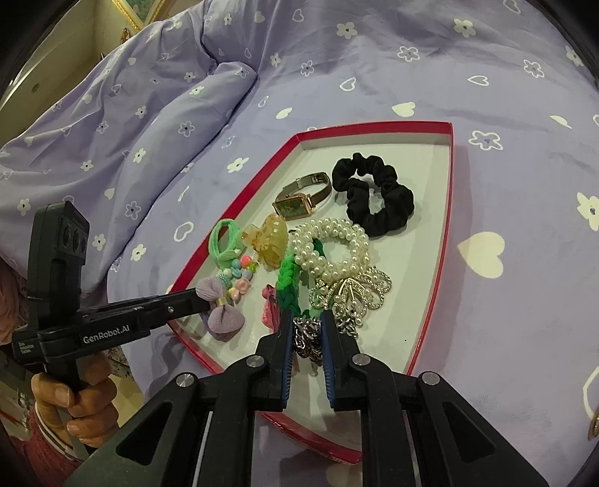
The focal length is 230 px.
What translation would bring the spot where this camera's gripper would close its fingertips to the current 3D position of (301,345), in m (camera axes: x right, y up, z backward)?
(-0.003, -0.011, 0.012)

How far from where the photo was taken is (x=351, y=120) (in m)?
0.299

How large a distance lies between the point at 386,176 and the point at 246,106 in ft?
1.785

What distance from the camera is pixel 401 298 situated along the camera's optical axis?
0.433 ft

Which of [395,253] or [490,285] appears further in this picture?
[395,253]

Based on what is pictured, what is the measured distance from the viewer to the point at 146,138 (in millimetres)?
449

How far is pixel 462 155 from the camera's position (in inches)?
6.89

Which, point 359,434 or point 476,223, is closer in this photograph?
point 359,434

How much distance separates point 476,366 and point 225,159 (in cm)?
48.0

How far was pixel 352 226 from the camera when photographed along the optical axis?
169 mm

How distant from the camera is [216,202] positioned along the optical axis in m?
0.326

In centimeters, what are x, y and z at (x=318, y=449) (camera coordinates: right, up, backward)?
(0.6, -8.5, -7.5)

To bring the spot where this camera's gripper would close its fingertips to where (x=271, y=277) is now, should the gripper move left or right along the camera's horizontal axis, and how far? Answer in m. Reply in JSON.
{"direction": "left", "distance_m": 0.029}

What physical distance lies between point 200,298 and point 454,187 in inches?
9.13

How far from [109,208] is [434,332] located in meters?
0.705

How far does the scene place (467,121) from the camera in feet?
0.638

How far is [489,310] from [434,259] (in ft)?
0.171

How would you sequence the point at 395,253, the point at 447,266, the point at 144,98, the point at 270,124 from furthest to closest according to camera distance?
the point at 144,98 → the point at 270,124 → the point at 395,253 → the point at 447,266

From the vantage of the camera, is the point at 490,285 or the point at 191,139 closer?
the point at 490,285

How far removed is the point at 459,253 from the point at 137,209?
61.0 centimetres

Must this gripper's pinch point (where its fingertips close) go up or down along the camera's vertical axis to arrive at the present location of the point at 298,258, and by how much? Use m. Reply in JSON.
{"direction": "up", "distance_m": 0.035}

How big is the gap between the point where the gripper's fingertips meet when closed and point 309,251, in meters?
0.048

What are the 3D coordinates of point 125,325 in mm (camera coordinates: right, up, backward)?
(-104, -40, -100)

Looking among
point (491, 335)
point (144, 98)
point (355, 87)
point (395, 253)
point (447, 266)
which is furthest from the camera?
point (144, 98)

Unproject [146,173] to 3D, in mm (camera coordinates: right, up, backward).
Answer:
(-387, 204, -442)

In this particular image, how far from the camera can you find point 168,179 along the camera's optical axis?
0.486 meters

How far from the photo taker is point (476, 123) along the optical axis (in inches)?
7.29
